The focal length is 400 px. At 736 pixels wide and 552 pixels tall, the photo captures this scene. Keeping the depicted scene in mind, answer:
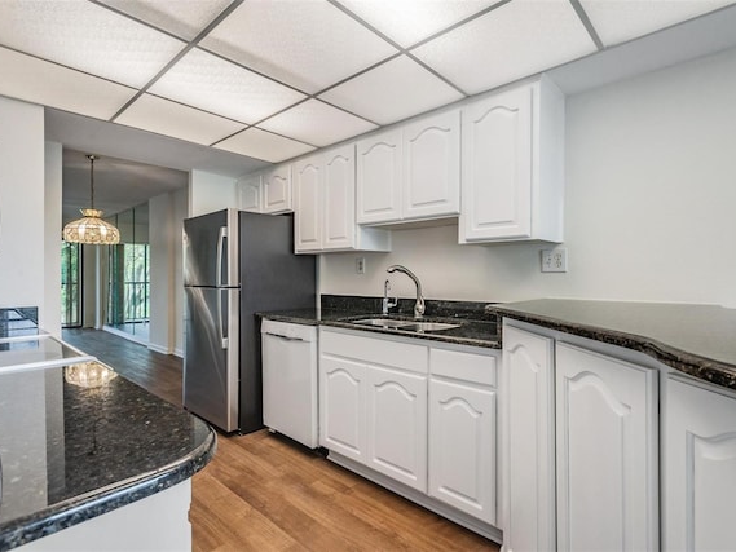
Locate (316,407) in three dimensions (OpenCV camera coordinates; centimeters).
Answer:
(-31, 80, 242)

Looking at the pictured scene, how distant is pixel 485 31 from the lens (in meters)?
1.54

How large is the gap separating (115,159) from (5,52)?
2.33 m

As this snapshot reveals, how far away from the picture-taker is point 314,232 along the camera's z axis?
2942 mm

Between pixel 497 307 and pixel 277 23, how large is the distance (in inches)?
54.8

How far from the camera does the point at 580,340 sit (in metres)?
1.14

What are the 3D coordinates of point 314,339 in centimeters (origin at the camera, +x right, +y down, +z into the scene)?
(-32, 39, 244)

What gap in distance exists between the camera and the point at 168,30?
1.57 m

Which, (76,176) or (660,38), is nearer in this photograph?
(660,38)

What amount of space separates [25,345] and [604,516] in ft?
6.23

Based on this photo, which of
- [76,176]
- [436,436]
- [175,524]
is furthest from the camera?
[76,176]

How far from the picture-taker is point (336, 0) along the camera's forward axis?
138cm

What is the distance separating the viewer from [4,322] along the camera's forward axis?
6.91 feet

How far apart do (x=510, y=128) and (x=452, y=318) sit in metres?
1.11

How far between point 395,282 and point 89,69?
2013 mm

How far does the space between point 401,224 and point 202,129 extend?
1428 mm

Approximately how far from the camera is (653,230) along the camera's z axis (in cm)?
178

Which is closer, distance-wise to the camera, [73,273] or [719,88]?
[719,88]

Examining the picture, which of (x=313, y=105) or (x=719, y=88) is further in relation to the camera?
(x=313, y=105)

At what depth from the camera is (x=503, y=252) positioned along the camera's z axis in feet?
7.35

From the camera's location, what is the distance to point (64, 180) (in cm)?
477

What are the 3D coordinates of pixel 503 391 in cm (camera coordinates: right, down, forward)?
(53, 45, 155)

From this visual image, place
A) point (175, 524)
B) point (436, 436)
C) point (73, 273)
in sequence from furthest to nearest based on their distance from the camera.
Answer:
point (73, 273) > point (436, 436) > point (175, 524)
